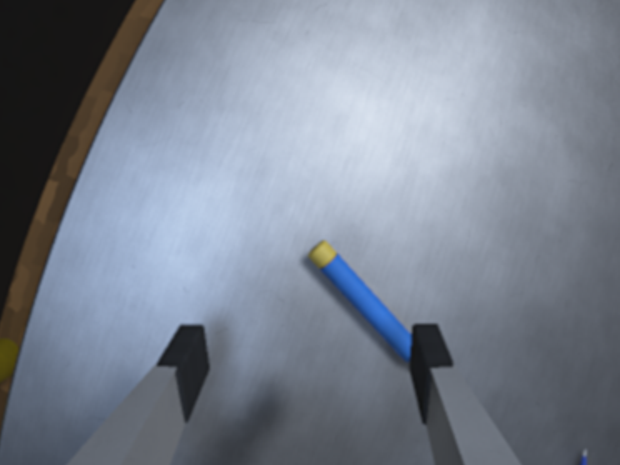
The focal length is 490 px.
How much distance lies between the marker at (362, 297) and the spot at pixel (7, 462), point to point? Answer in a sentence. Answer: The Euclidean distance from the marker at (362, 297) to the spot at pixel (7, 462) measures 21.8 cm.
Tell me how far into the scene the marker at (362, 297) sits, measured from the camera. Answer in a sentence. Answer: Looking through the camera, the marker at (362, 297) is about 24.8 cm away.
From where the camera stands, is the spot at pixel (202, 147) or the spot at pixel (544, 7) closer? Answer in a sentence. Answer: Comparing the spot at pixel (202, 147) and the spot at pixel (544, 7), the smaller distance from the camera belongs to the spot at pixel (202, 147).
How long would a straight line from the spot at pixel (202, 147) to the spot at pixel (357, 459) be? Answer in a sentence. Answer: A string stretched from the spot at pixel (202, 147) to the spot at pixel (357, 459) would measure 19.1 cm.
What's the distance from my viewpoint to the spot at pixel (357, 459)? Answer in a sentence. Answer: In this image, the depth of the spot at pixel (357, 459) is roughly 25.4 cm.
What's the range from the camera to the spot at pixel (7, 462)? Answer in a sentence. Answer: The distance from the camera to the spot at pixel (7, 462) is 21.2 cm.
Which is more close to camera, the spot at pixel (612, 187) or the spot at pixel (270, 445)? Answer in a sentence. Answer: Between the spot at pixel (612, 187) and the spot at pixel (270, 445), the one closer to the camera is the spot at pixel (270, 445).
